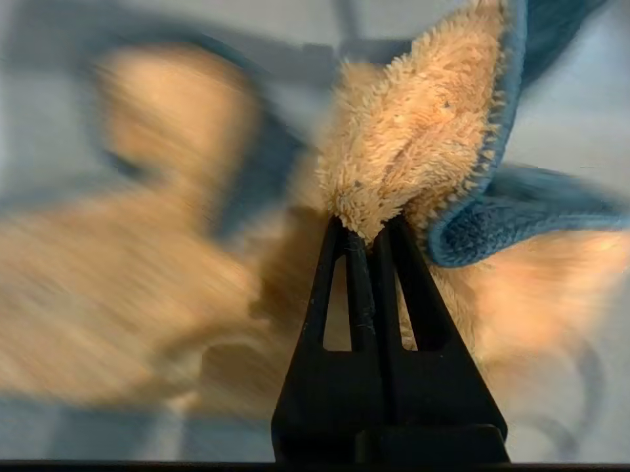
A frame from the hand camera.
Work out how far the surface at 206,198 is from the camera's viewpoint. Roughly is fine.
15 cm.

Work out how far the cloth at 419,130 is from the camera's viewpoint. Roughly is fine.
12 cm.

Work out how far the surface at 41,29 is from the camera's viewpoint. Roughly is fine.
13 cm.

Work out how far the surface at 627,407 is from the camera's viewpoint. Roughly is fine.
17 cm.

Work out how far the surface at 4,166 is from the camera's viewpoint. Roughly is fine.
15 cm.

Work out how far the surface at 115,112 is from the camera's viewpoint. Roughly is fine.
14 cm.

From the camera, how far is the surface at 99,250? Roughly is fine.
15 cm.

